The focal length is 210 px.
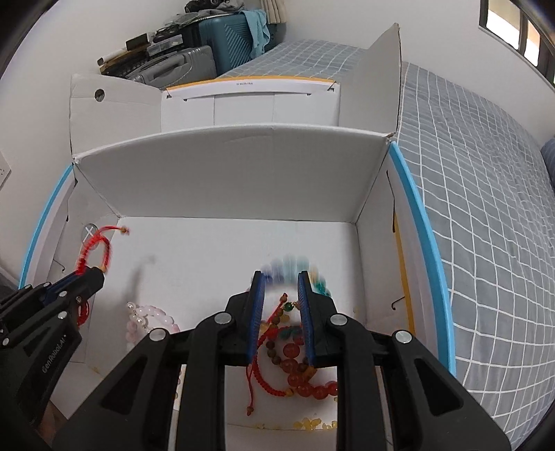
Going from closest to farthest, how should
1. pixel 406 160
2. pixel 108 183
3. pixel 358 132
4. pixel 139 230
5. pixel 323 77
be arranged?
pixel 358 132 < pixel 108 183 < pixel 139 230 < pixel 406 160 < pixel 323 77

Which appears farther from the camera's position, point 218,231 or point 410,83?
point 410,83

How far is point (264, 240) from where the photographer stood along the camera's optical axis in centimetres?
22.7

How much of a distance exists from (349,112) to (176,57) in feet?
2.103

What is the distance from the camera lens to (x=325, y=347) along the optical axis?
64 mm

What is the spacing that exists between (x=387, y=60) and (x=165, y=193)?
0.261 meters

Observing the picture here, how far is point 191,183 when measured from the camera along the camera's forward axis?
0.636 feet

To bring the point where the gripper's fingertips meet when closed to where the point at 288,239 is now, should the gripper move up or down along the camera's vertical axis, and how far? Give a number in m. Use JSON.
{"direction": "up", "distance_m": 0.022}

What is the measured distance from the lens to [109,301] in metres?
0.182

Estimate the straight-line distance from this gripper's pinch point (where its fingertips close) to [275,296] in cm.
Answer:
7.1

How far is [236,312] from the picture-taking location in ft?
0.263

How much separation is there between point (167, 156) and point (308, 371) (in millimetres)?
225

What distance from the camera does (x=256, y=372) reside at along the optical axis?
0.506 ft

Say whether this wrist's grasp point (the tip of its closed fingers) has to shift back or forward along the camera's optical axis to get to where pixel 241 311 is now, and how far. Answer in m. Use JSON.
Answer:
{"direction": "back", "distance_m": 0.049}

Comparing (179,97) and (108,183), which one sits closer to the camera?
(108,183)

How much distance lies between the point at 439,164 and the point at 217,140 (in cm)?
39.0

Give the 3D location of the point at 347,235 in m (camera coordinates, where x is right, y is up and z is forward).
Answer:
(0.071, -0.010, 0.230)

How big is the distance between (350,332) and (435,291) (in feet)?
0.184

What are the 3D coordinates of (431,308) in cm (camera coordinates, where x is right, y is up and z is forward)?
(7.6, -4.2, 8.4)

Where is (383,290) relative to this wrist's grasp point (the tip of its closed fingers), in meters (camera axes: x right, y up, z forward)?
(0.078, -0.014, 0.021)

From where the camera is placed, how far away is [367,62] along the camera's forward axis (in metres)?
0.178

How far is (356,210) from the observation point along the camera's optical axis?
0.219m

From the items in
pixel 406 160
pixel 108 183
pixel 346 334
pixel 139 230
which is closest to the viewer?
pixel 346 334

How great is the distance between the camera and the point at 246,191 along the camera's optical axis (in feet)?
0.665

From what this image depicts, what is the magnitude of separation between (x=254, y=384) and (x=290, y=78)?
438mm

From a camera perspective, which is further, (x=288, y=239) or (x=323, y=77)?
(x=323, y=77)

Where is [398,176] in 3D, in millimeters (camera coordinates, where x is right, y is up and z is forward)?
(80, 35, 131)
